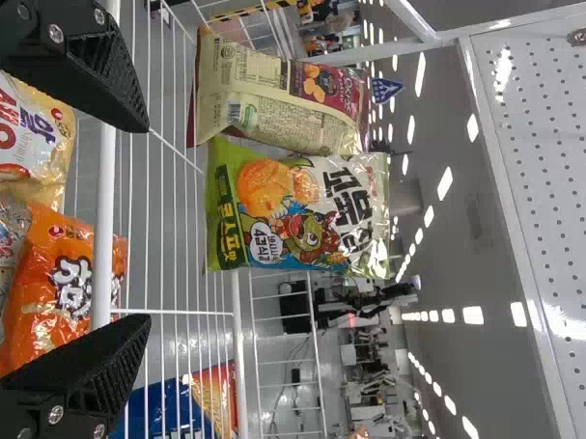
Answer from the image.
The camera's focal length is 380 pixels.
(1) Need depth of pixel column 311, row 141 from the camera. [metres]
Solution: 0.480 m
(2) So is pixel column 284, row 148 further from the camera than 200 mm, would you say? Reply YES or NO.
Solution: YES
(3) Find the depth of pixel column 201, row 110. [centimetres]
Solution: 45.0 cm
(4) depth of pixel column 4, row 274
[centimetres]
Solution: 39.2 cm
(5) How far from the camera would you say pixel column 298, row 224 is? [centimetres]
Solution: 43.9 cm
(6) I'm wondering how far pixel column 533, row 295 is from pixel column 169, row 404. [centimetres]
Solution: 41.2 cm
